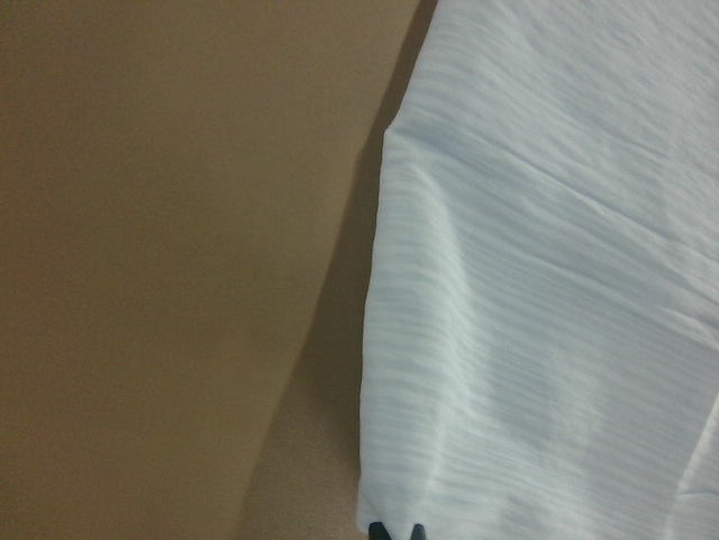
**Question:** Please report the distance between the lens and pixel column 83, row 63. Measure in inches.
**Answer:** 6.5

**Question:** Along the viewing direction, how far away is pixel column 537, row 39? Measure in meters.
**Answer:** 0.193

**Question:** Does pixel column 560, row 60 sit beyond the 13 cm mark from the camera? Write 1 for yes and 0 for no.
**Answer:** 1

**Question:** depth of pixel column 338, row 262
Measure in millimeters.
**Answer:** 184

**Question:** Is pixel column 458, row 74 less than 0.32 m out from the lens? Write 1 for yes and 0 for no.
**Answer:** 1

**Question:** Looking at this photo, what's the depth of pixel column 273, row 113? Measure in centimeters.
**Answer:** 17.8

